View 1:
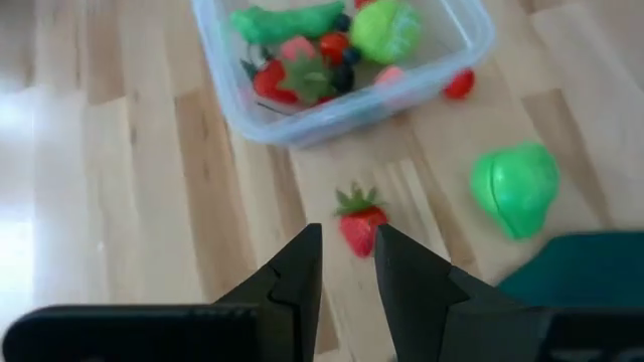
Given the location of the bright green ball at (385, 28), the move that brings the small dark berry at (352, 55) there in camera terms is 2.3 cm right, 1.5 cm up and 1.2 cm back.
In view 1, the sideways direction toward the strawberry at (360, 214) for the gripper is right.
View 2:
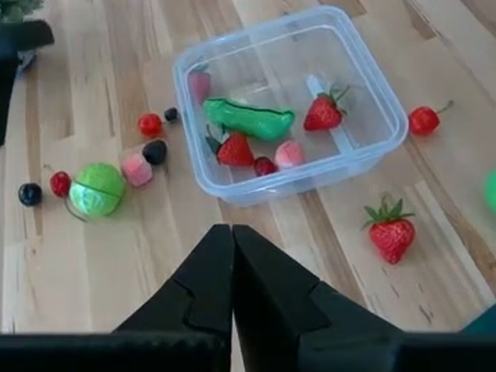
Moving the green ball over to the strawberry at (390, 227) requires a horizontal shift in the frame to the right.
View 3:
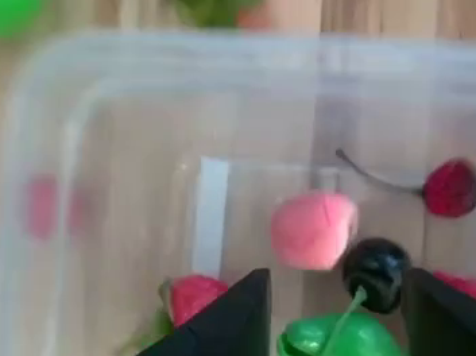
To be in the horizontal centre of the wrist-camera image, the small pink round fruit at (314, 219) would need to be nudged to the left.
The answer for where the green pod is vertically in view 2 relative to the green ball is up.
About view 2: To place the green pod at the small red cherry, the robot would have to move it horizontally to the left in the image.
